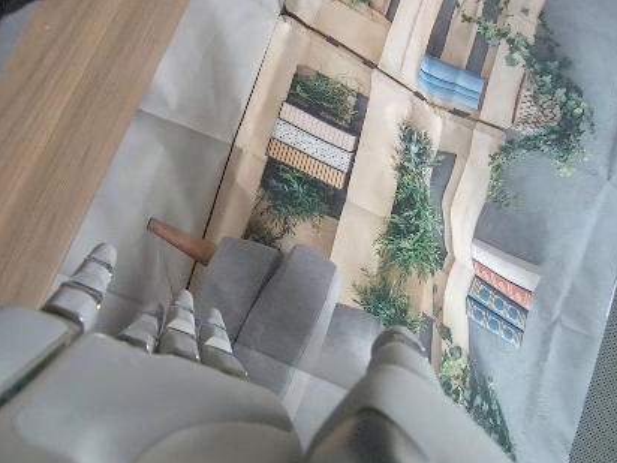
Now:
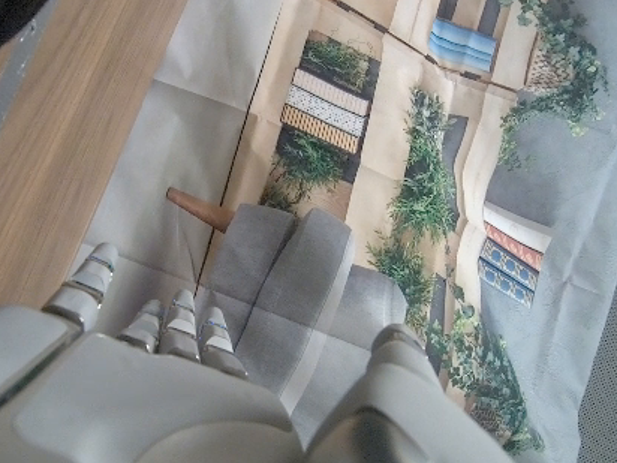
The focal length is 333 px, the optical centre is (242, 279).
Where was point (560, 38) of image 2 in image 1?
[547, 79]
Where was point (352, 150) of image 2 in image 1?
[339, 186]
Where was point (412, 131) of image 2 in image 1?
[400, 167]
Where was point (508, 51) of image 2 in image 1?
[496, 90]
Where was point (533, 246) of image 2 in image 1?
[523, 285]
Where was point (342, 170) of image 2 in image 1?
[328, 205]
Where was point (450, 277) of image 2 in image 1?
[437, 317]
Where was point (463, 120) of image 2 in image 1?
[451, 157]
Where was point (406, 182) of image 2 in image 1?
[393, 219]
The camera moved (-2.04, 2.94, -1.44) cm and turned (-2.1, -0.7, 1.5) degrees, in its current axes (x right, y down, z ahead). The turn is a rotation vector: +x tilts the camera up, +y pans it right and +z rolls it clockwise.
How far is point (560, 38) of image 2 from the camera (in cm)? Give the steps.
Same point in image 1: (547, 79)
Lens distortion: small, but non-square pixels can throw off triangulation
Depth by eye ≈ 60.1 cm
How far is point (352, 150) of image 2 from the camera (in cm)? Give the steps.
Same point in image 1: (339, 186)
Lens distortion: small, but non-square pixels can throw off triangulation
Depth by eye ≈ 50.8 cm
